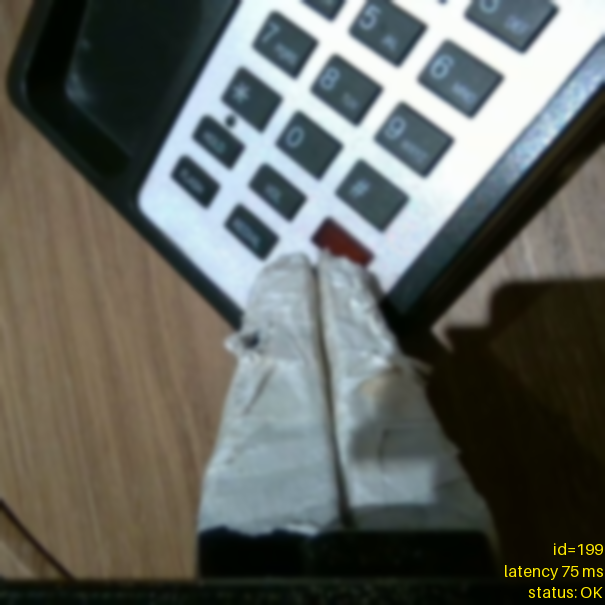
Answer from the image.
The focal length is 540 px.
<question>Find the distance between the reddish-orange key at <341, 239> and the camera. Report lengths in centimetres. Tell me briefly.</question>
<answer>The reddish-orange key at <341, 239> is at a depth of 13.6 cm.</answer>
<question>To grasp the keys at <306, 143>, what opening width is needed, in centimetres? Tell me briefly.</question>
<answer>Measured across, the keys at <306, 143> comes to 1.0 cm.</answer>
